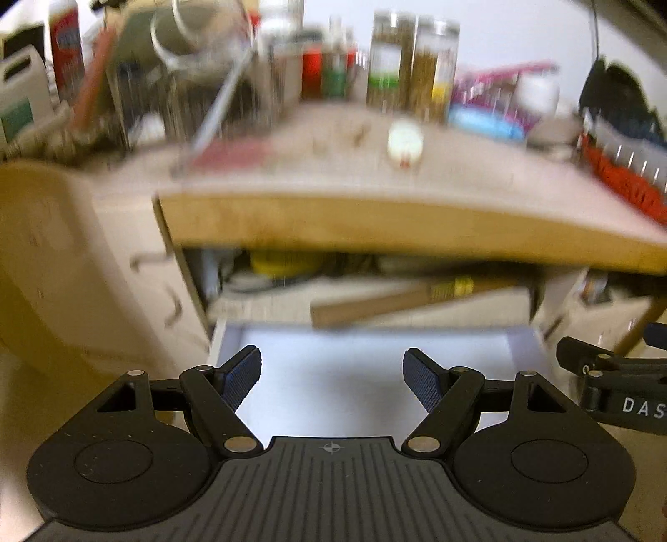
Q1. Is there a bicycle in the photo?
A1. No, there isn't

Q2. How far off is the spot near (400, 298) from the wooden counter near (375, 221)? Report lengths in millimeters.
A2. 133mm

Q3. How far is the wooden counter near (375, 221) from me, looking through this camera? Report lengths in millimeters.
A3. 229mm

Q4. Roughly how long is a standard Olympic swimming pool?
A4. 50 metres

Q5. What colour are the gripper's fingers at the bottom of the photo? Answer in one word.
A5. Black

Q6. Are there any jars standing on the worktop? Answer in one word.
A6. Yes

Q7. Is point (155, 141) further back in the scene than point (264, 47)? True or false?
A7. true

